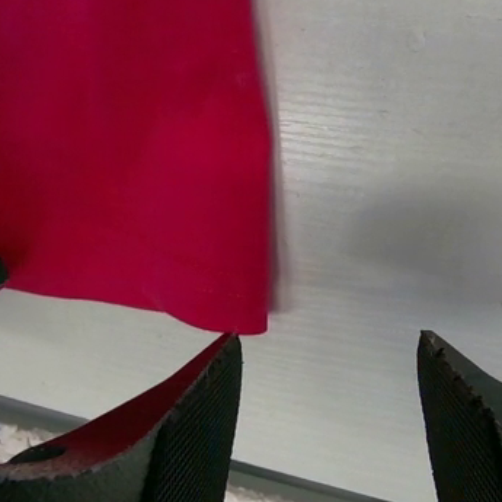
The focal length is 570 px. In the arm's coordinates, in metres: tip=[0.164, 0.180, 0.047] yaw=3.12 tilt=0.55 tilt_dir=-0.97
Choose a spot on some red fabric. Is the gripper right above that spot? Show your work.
Red fabric: at (57, 57)
Where the gripper would land: (372, 272)
Gap right in the picture ≈ -0.101 m
Gap up in the picture ≈ 0.063 m
Picture right, in the arm's axes = (cos(yaw), sin(yaw)) = (cos(3.12), sin(3.12)) = (-1.000, 0.022)
Picture up, in the arm's axes = (-sin(yaw), cos(yaw)) = (-0.022, -1.000)
Move = gap right × picture right + gap up × picture up = -0.101 × (-1.000, 0.022) + 0.063 × (-0.022, -1.000) = (0.100, -0.065) m
New position = tip + move = (0.164, 0.180) + (0.100, -0.065) = (0.264, 0.115) m
Length of the move = √(0.100² + (-0.065)²) = 0.119 m
Lined up (within 0.02 m)? 0.119 ≥ 0.02, so no
